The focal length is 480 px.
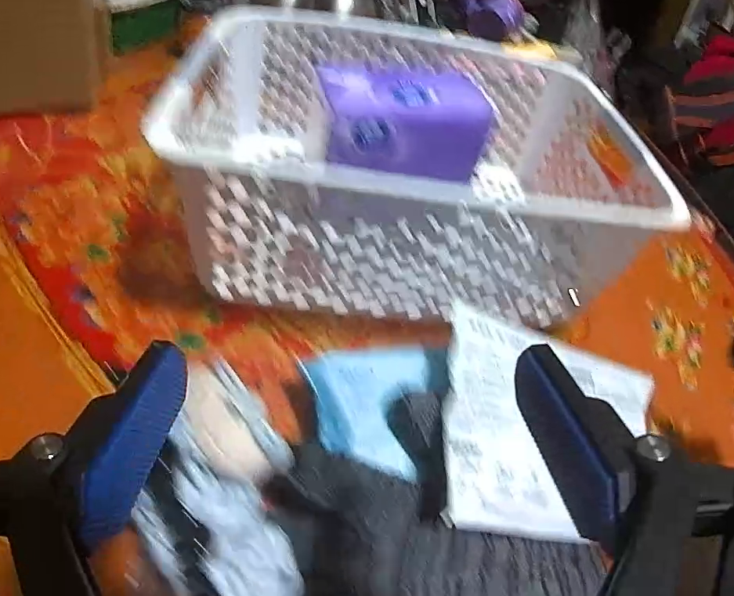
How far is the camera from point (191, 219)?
0.228 m

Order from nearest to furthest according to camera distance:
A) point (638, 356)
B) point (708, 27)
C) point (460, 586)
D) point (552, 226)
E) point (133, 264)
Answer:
point (460, 586), point (552, 226), point (133, 264), point (638, 356), point (708, 27)

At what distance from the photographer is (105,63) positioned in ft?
1.373

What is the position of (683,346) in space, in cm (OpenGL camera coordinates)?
(26.7, -5.2, -34.5)

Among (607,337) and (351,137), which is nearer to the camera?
(351,137)

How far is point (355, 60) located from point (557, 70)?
6.86 inches

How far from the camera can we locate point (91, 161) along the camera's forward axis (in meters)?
0.352

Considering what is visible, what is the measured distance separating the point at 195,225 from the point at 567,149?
0.302 meters

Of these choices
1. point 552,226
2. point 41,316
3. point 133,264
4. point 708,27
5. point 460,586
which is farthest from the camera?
point 708,27

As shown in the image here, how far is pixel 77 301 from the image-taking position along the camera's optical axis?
0.272 metres

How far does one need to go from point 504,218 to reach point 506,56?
0.212 meters

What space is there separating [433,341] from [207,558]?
0.203m

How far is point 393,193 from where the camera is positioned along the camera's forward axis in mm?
201

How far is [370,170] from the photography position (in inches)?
11.81

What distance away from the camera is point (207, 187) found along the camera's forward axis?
208 millimetres

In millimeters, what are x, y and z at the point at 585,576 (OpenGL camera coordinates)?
(109, -146, -197)

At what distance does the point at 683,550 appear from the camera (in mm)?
51

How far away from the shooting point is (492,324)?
25.8 centimetres

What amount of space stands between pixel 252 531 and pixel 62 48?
42.8 cm

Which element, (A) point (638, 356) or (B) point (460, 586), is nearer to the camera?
(B) point (460, 586)

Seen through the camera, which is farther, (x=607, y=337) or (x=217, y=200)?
(x=607, y=337)

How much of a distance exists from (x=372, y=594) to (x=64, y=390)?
196mm

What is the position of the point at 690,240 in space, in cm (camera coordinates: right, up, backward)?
(36.0, 4.8, -44.5)
